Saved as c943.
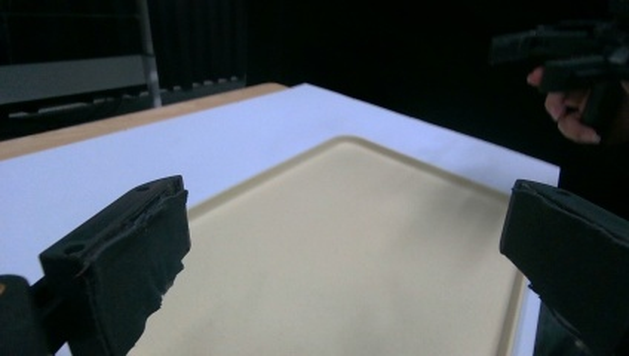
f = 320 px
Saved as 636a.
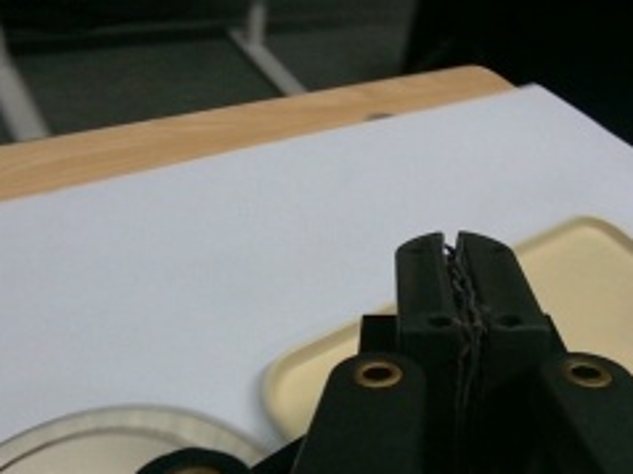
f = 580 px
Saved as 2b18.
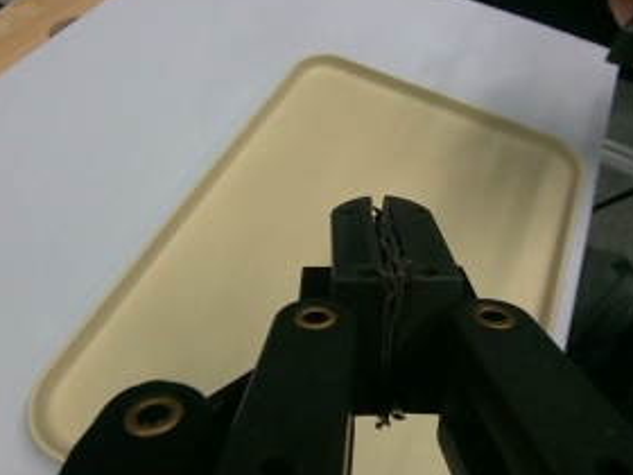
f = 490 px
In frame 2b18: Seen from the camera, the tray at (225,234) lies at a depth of thirty-five centimetres.
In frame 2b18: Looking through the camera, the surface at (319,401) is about six centimetres away.
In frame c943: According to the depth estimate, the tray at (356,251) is twenty-nine centimetres from the camera.
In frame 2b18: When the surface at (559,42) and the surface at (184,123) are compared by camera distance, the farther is the surface at (559,42).
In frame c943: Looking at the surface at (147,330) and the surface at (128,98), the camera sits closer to the surface at (147,330).
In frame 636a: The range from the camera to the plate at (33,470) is twenty-four centimetres.
